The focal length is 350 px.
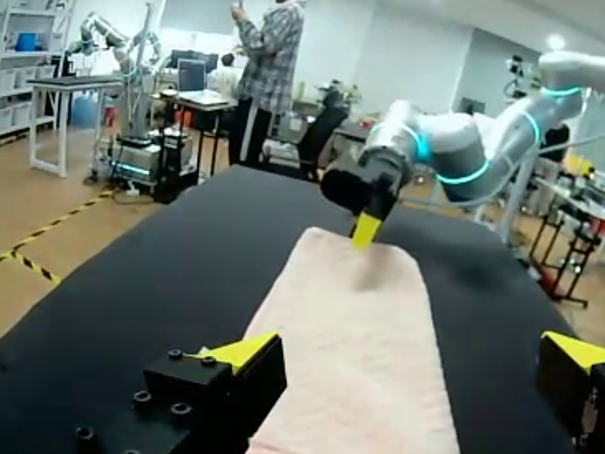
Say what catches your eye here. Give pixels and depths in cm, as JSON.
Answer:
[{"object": "towel", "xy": [362, 325], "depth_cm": 34.8}]

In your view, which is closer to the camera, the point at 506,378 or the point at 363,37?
the point at 506,378

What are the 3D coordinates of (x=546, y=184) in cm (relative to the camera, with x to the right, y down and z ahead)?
(173.1, -29.6, 207.2)

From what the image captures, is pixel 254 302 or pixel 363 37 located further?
pixel 363 37

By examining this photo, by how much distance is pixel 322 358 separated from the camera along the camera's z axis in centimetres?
30.2

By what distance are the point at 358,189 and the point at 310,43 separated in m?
3.55

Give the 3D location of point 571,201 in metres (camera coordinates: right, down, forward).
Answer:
(1.640, -0.144, 1.708)

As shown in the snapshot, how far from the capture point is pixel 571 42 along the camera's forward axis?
2398 mm

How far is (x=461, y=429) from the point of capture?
0.815ft

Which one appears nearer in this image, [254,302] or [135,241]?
[254,302]

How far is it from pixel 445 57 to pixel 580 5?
1.67 metres

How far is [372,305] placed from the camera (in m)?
0.38

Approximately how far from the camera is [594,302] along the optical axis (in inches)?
76.01

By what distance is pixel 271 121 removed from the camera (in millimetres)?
2119

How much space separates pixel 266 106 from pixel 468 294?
1.81 metres

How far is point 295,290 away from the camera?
0.39 m

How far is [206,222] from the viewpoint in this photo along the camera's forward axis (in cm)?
54.5

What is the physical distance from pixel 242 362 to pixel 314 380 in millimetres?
202
